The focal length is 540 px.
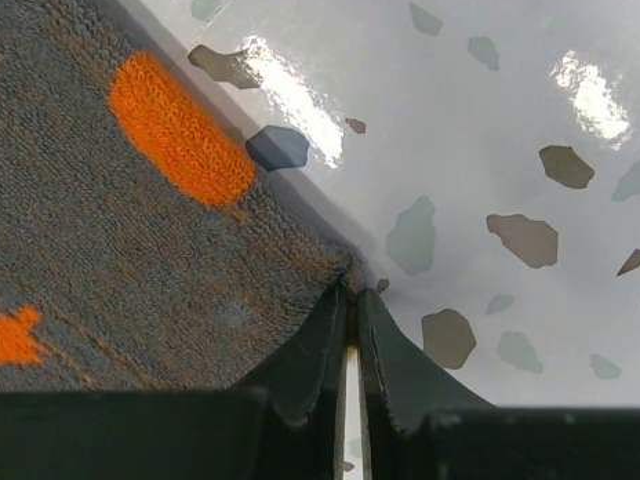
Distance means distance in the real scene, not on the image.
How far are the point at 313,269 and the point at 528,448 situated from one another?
11.7 cm

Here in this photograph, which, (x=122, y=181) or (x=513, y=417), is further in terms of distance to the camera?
(x=122, y=181)

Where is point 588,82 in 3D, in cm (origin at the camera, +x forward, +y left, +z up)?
(11.2, -5.7, 3.4)

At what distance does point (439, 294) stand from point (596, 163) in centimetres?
5.2

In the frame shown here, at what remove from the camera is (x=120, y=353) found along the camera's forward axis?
17.2cm

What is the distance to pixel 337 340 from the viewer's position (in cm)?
10.2

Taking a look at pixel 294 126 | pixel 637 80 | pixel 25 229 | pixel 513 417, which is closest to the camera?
pixel 513 417

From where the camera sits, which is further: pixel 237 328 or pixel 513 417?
pixel 237 328

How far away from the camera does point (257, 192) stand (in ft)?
0.455

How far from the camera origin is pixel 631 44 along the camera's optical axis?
0.106 m

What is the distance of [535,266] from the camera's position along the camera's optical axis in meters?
0.135

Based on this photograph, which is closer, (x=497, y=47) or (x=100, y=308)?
(x=497, y=47)

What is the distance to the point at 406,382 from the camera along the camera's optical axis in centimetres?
8.2

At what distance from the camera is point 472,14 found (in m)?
0.110

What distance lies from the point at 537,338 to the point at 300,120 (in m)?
0.087

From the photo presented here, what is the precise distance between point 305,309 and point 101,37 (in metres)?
0.085

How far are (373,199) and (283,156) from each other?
25 millimetres

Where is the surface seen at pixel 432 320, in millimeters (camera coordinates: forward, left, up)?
(150, -31, -22)

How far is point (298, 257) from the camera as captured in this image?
14.5 cm

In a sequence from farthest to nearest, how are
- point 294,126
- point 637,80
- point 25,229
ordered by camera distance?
point 25,229
point 294,126
point 637,80

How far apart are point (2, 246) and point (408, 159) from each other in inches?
4.65

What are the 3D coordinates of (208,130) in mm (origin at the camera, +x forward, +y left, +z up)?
(133, 27, 27)

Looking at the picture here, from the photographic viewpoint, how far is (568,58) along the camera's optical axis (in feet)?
0.361
